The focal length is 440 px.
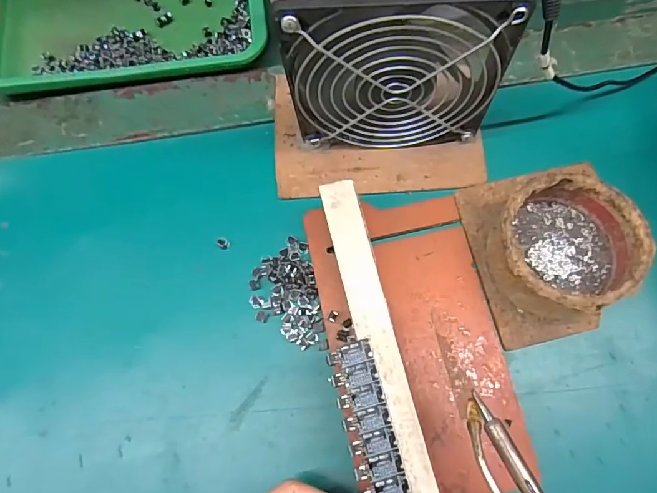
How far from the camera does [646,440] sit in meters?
0.235

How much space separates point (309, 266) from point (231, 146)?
4.29 inches

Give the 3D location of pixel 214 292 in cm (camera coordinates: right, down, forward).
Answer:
(-7.1, 3.0, 28.4)

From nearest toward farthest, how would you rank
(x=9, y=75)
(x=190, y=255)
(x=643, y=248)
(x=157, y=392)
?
(x=643, y=248)
(x=157, y=392)
(x=190, y=255)
(x=9, y=75)

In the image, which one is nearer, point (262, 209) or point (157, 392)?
point (157, 392)

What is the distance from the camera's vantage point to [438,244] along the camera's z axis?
27.6cm

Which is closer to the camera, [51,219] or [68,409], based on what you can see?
[68,409]

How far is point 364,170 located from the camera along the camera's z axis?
0.301 metres

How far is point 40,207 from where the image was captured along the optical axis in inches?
12.38

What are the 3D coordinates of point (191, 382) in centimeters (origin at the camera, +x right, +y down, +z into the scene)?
(-8.0, 8.1, 26.7)

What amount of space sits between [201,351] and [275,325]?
0.047 m

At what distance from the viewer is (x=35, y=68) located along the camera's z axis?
350 millimetres

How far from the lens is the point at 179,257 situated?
294mm

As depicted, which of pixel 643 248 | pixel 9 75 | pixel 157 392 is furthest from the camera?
pixel 9 75

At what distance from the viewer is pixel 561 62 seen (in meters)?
0.320

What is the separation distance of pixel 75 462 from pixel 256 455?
0.332 ft

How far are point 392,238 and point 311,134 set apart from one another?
90mm

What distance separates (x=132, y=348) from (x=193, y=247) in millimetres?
71

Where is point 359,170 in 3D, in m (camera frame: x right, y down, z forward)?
(0.022, -0.052, 0.302)

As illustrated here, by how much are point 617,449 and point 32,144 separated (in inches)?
16.84

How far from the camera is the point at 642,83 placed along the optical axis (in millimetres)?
304

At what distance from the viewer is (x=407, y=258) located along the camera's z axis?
0.274 meters
